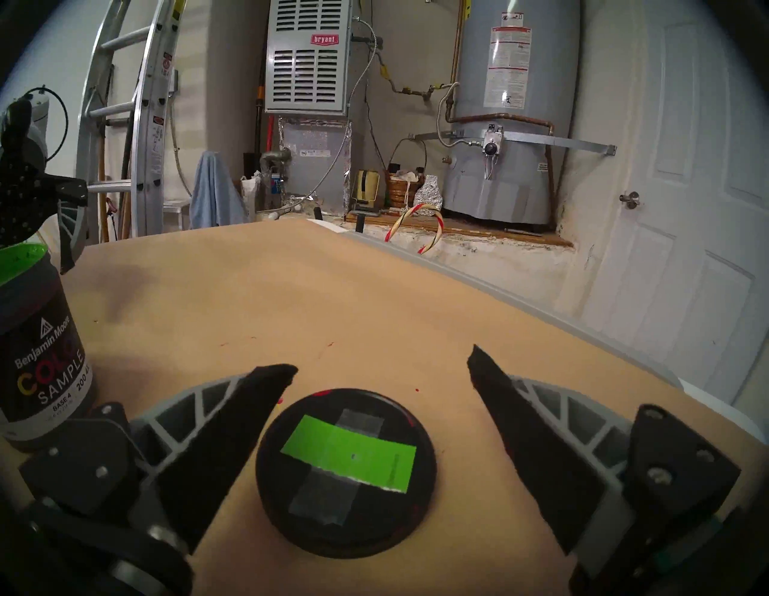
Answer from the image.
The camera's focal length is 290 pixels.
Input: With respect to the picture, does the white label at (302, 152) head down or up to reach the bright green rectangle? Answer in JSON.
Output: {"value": "down"}
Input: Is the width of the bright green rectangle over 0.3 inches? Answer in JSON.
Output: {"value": true}
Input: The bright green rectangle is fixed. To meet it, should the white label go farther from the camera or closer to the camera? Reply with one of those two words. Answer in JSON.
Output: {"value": "closer"}
